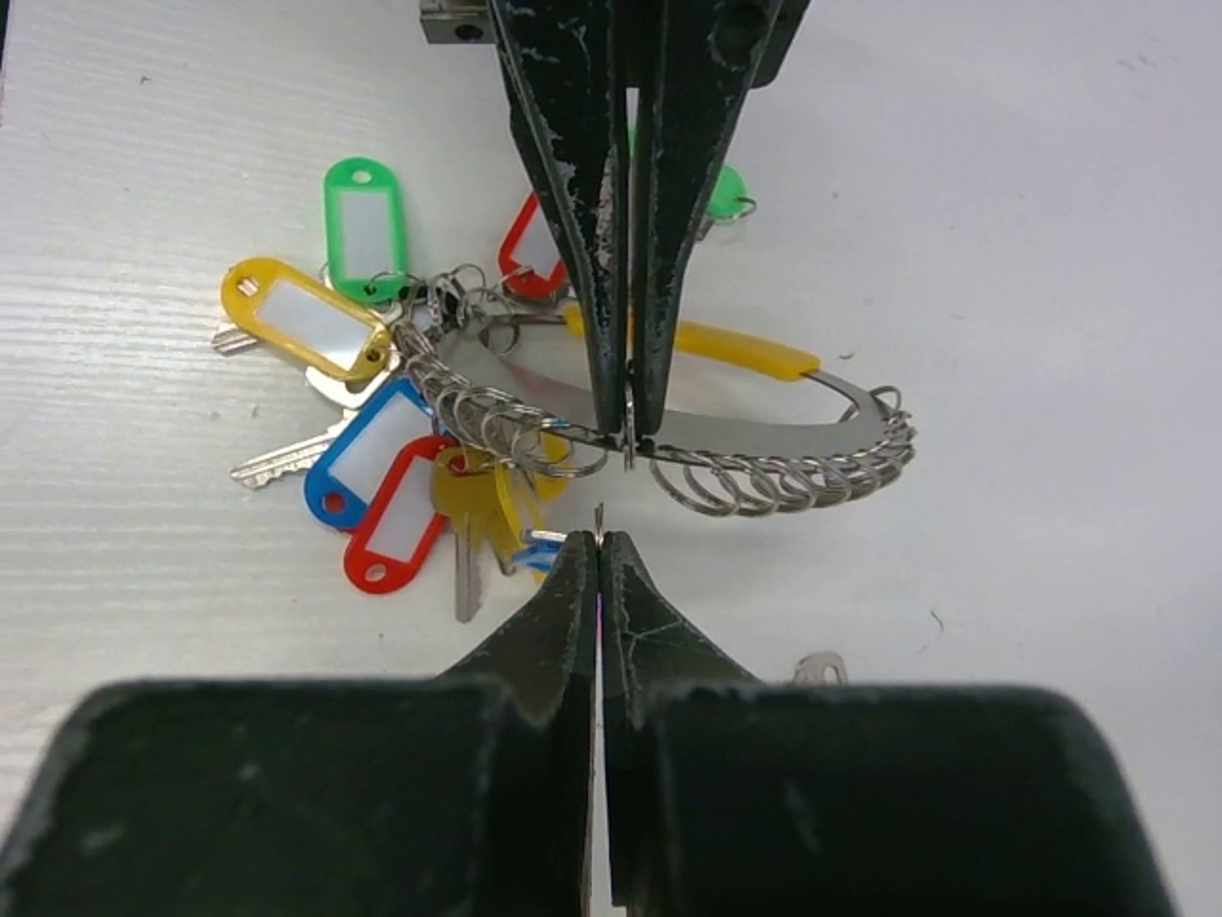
The yellow tag at pixel (277, 304) needs to end up where the green-tagged key at pixel (363, 199) is; how far left/right, up/down and forward/back should it go by the camera's axes? Use cm.
Answer: right 2.0 centimeters, up 3.5 centimeters and forward 1.4 centimeters
Is a finger opening of 4 centimeters too small for the yellow tag at pixel (277, 304)?
Answer: no
To be placed on the red tag at pixel (401, 526), does the yellow tag at pixel (277, 304) have to go down or up in the frame?
Answer: down
With an aperture of 5 centimeters, is the gripper wide enough for the green-tagged key at pixel (363, 199)?
Answer: yes
Would the red tag at pixel (401, 526) need to be nudged right or left to be horizontally centred in the image?
Answer: right
